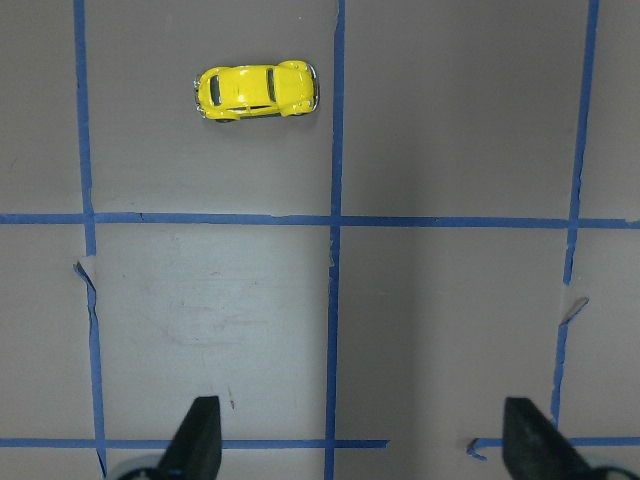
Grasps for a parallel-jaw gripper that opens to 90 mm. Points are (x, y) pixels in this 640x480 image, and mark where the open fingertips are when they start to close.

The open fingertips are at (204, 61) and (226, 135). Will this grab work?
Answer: Yes

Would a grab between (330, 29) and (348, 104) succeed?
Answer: No

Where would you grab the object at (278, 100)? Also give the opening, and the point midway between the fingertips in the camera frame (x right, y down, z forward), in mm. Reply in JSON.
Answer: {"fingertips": [[253, 58], [261, 128]], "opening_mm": 63, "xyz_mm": [-62, -136, 431]}

